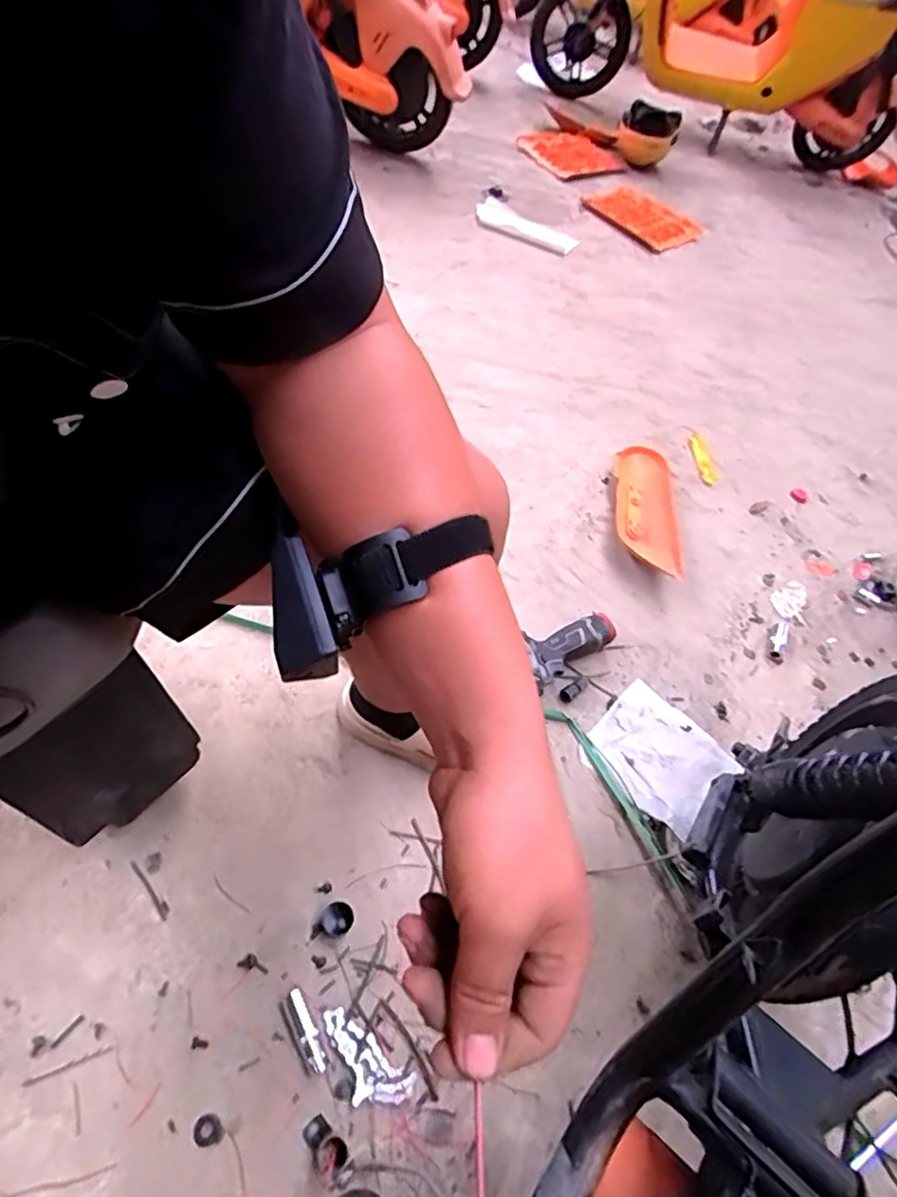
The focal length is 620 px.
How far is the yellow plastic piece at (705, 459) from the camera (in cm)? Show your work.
Opposite edges: (692, 433), (713, 486)
True size ≈ 12.3 cm
Size in pixels = √((713 - 692)² + (486 - 433)²) = 57 px
Depth = focal length · true size / size in pixels = 620 · 12.3 / 57 = 133.8 cm
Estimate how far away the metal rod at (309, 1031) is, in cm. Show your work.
Opposite edges: (293, 988), (319, 1075)
True size ≈ 9.6 cm
Size in pixels = √((319 - 293)² + (1075 - 988)²) = 91 px
Depth = focal length · true size / size in pixels = 620 · 9.6 / 91 = 65.4 cm
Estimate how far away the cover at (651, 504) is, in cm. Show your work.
Opposite edges: (642, 445), (661, 572)
True size ≈ 24.6 cm
Size in pixels = √((661 - 642)² + (572 - 445)²) = 128 px
Depth = focal length · true size / size in pixels = 620 · 24.6 / 128 = 119.2 cm
